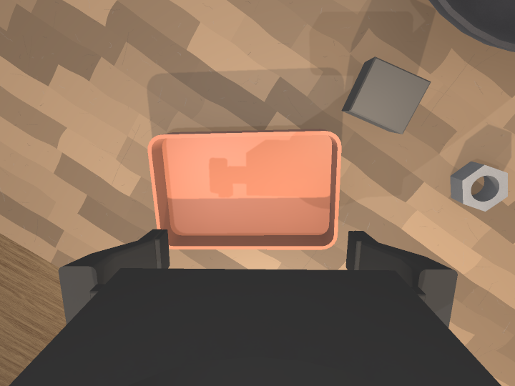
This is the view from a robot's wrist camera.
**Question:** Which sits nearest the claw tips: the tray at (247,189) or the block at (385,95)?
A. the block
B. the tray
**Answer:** B

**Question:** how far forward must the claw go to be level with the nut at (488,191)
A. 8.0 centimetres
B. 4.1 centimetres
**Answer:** A

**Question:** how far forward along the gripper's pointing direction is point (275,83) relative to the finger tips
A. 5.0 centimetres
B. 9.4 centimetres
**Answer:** B

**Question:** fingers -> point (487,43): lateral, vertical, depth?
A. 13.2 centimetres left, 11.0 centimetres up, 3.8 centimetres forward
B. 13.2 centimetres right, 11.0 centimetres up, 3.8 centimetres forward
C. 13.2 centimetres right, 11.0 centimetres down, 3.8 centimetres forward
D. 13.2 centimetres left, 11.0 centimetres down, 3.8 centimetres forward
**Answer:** B

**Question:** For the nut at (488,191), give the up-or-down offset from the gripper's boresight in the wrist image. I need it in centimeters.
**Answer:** 1.4 centimetres up

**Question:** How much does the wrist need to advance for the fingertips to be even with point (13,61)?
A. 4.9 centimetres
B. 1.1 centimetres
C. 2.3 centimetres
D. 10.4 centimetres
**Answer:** D

